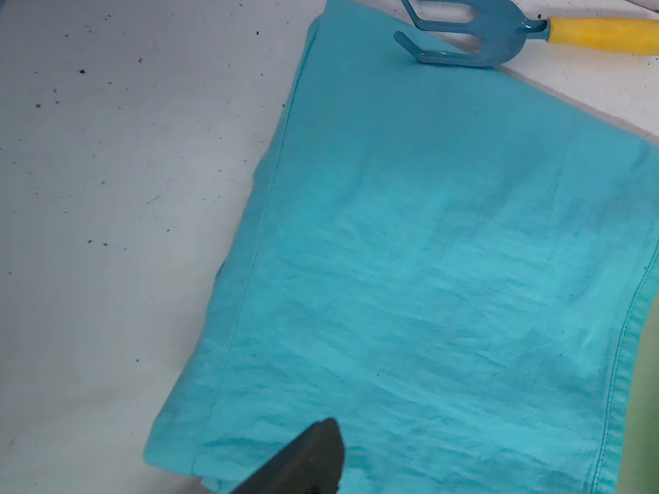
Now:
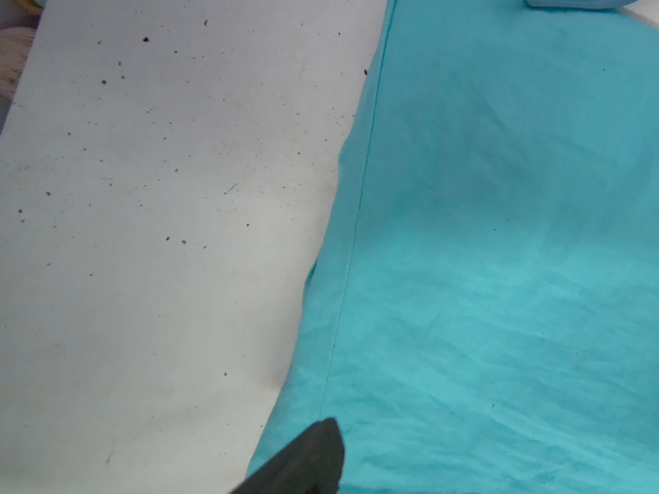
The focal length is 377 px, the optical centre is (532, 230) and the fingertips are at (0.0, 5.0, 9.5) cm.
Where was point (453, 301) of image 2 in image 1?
[346, 290]
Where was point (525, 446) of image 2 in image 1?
[403, 406]
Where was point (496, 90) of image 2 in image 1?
[390, 125]
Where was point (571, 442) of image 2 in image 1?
[441, 402]
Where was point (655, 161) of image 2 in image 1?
[517, 182]
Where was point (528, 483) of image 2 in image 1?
[403, 436]
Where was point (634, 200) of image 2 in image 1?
[499, 211]
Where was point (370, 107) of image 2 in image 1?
[281, 135]
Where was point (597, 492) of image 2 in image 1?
[461, 441]
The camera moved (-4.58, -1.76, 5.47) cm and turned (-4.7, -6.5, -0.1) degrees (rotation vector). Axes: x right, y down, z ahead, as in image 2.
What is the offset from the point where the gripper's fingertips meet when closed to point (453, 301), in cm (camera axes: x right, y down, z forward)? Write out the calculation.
Same point in image 1: (346, 290)
Lens distortion: small
Corrected for the turn = (346, 290) rotated by (4.7, 6.5, 0.1) degrees = (398, 256)
Shift in x = 398 - 453 = -55 px
Pixels from centre = 398 - 532 = -134 px
Depth = (focal length · move right - pixels from centre · move ahead) / shift = (377 · (-4.58) - (-134) · 5.47) / (-55) = (-1726.66 - (-732.98)) / (-55) = -993.68 / (-55) = 18.1 cm
Right of the camera ≈ -3.8 cm
Down from the camera ≈ 3.2 cm
From the fingertips = (right, down, depth) - fingertips = (-3.8, 3.2, 18.1) - (0.0, 5.0, 9.5) = (-3.8, -1.8, 8.6) cm
Is that point where the fingertips would close? no
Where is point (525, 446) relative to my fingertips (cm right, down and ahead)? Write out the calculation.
Same point in image 1: (403, 406)
Lens distortion: small
Corrected for the turn = (403, 406) rotated by (4.7, 6.5, 0.1) degrees = (452, 365)
Shift in y = 365 - 446 = -81 px
Pixels from centre = 365 - 230 = 135 px
Depth = (focal length · move down - pixels from centre · move ahead) / shift = (377 · (-1.76) - 135 · 5.47) / (-81) = (-663.52 - 738.45) / (-81) = -1401.97 / (-81) = 17.3 cm
Right of the camera ≈ -0.3 cm
Down from the camera ≈ 9.3 cm
From the fingertips = (right, down, depth) - fingertips = (-0.3, 9.3, 17.3) - (0.0, 5.0, 9.5) = (-0.3, 4.3, 7.8) cm
Is that point where the fingertips would close? no
